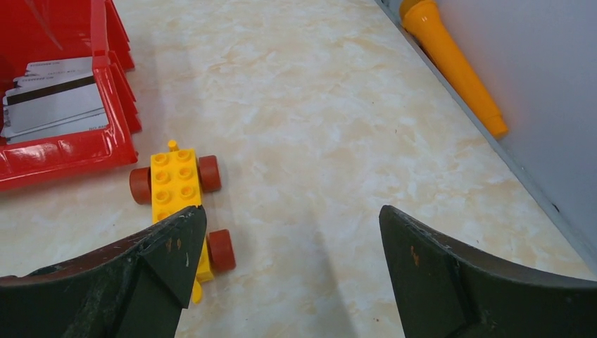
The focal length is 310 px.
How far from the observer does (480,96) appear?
13.84 inches

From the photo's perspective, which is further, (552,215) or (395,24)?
(395,24)

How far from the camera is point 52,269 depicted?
0.07m

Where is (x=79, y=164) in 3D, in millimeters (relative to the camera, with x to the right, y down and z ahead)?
(-153, -5, 211)

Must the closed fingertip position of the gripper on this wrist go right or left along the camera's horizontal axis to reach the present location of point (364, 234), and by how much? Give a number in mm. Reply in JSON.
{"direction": "right", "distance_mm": 54}

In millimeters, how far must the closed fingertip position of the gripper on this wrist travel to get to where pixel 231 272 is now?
87

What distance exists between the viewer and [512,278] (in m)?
0.07

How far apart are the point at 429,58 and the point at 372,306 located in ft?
1.11

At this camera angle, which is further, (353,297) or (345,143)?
(345,143)

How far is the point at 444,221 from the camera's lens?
24.1 centimetres

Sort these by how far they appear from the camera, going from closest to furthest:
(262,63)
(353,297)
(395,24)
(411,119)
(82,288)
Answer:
(82,288) → (353,297) → (411,119) → (262,63) → (395,24)

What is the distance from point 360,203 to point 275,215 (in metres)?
0.07

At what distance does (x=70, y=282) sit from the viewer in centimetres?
6.2

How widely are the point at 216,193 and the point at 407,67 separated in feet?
0.85

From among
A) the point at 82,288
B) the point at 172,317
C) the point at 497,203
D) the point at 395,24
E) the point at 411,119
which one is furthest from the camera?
the point at 395,24

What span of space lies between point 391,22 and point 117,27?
326 mm

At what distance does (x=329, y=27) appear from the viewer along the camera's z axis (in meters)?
0.39

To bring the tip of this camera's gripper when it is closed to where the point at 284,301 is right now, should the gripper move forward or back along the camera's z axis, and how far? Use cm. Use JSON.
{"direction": "forward", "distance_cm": 5.0}

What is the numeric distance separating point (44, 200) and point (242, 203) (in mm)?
149

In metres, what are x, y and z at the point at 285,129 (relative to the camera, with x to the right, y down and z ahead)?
(-0.012, -0.039, 0.285)

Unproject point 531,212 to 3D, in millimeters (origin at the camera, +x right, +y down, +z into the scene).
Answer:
(195, 35, 252)

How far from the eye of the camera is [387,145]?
0.28 metres

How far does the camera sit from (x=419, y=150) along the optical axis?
0.28m

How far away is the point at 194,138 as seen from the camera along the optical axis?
272 mm

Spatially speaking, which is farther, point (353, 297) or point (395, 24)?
point (395, 24)

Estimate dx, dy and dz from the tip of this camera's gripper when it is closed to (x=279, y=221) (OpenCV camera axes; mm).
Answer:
(-11, 18, 83)

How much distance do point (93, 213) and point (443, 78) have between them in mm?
370
